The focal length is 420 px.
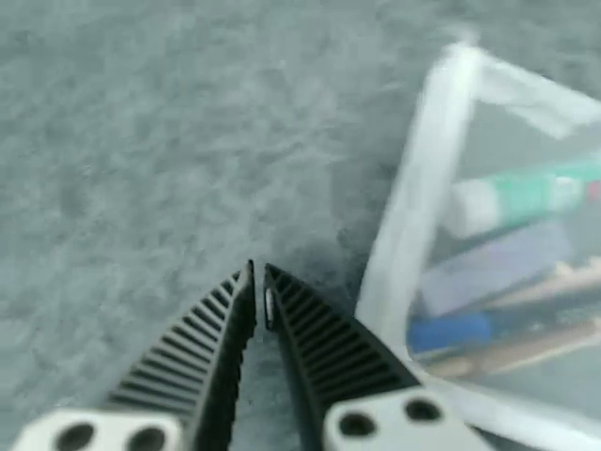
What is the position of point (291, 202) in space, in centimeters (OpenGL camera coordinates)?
(-0.3, 1.1, -16.2)

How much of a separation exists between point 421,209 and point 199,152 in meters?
0.087

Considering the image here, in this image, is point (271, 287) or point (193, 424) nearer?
point (193, 424)

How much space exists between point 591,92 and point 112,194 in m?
0.200

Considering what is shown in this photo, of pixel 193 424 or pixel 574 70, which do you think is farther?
pixel 574 70

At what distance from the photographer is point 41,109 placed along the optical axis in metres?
0.160

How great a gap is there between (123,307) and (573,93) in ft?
0.650

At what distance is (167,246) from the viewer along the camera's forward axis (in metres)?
0.156

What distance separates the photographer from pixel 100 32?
169 millimetres

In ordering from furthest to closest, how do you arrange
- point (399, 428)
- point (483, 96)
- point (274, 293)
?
1. point (483, 96)
2. point (274, 293)
3. point (399, 428)

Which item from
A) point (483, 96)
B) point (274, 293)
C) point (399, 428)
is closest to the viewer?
point (399, 428)

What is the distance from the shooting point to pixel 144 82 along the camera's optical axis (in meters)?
0.166

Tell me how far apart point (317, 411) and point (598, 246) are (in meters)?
0.137

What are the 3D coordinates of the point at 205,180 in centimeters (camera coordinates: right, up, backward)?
(-3.6, 1.9, -16.1)

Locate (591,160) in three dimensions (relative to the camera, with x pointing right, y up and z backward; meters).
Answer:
(0.115, 0.028, -0.168)

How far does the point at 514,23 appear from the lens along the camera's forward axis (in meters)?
0.185

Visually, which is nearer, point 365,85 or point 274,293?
point 274,293

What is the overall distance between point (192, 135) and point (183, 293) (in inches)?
2.39

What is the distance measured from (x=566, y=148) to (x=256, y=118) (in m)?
0.123

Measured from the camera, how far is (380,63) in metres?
0.175

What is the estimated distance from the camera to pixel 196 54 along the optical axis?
0.561ft

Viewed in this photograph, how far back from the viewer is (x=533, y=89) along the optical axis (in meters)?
0.176

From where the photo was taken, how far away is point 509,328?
151 mm
